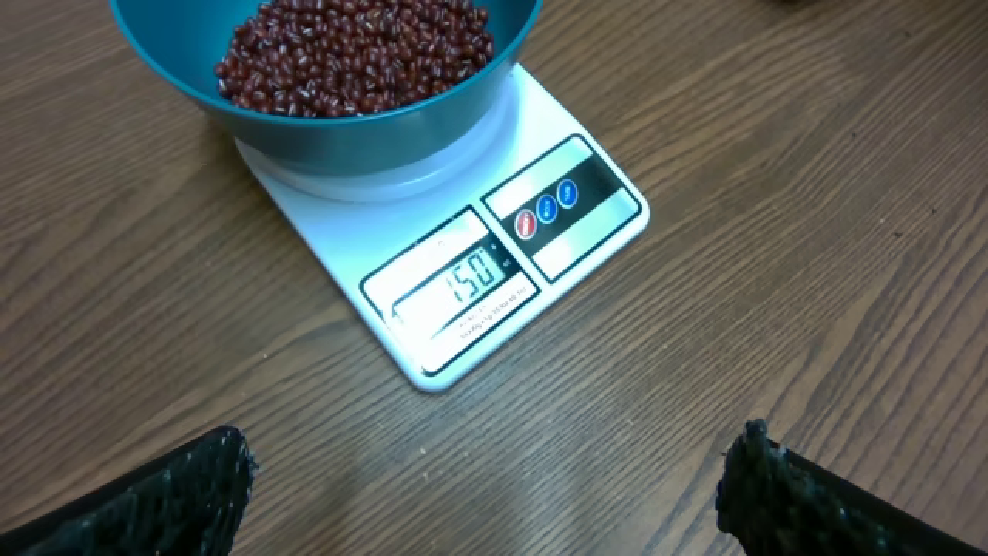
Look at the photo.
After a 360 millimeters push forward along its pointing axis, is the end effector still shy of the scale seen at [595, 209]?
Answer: No.
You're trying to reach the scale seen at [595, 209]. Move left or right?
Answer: That's right.
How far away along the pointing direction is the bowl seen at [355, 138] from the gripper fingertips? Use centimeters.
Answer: 11 centimeters ahead.
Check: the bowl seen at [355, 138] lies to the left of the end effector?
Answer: Yes.
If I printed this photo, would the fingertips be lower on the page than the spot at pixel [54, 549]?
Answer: No.
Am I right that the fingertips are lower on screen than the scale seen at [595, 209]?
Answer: Yes.
